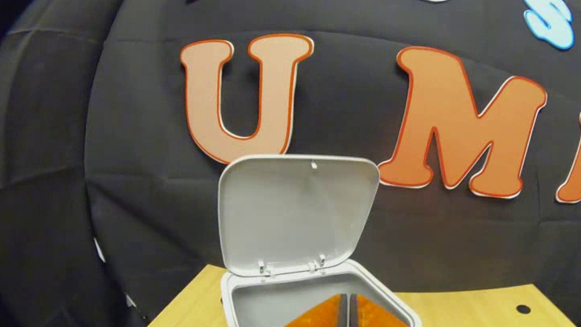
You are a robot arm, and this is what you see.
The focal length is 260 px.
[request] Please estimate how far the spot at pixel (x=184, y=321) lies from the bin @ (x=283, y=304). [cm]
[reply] About 36.1 centimeters.
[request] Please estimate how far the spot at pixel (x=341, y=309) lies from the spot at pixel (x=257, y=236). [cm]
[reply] About 22.2 centimeters.
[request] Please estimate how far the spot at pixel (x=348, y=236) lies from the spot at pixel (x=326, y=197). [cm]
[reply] About 10.0 centimeters.
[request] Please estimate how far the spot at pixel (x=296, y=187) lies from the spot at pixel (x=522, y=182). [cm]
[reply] About 55.2 centimeters.
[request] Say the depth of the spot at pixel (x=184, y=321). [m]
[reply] 0.507 meters.
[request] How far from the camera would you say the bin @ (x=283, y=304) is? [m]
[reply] The bin @ (x=283, y=304) sits about 0.372 meters away.
